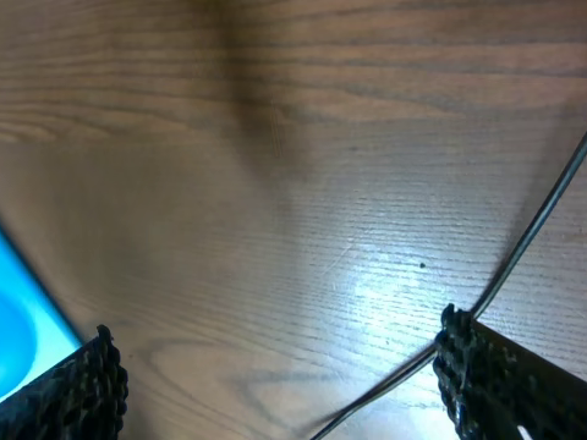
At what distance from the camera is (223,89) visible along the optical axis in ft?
0.90

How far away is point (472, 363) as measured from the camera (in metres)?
0.08

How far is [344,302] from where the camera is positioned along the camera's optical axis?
277 millimetres

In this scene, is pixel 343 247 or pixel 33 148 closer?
pixel 343 247

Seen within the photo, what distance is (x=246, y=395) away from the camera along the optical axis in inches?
13.33

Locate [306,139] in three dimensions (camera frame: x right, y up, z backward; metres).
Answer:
(0.008, 0.052, -0.259)

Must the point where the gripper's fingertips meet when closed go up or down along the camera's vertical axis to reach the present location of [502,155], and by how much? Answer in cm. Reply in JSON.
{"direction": "up", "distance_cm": 6.8}

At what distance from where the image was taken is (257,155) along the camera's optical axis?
0.907 feet

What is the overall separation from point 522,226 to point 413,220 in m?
0.06

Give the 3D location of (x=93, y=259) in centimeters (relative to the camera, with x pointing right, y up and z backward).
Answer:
(-19.9, -4.0, -38.2)

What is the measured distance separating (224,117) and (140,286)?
0.604 feet

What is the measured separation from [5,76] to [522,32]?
436 millimetres

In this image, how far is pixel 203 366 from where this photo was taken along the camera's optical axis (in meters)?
0.35

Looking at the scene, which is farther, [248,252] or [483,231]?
[248,252]

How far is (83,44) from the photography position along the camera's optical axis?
31.8 centimetres

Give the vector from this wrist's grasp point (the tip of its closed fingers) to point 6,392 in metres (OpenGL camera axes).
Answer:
(-0.105, -0.033, -0.051)

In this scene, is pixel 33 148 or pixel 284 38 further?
pixel 33 148

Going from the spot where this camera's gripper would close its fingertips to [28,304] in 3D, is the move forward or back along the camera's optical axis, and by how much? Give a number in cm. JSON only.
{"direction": "forward", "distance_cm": 4.5}

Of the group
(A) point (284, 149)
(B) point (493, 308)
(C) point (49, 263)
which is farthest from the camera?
(C) point (49, 263)

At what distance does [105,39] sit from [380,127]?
0.23 metres

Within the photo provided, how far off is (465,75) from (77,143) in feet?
1.05

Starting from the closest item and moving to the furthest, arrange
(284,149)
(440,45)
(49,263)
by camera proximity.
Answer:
(440,45), (284,149), (49,263)

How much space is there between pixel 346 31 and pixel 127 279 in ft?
0.93

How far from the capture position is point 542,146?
0.681 feet

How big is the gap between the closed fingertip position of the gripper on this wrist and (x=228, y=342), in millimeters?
252

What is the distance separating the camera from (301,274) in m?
0.28

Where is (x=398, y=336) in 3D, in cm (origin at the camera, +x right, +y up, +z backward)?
(6.8, -7.7, -26.6)
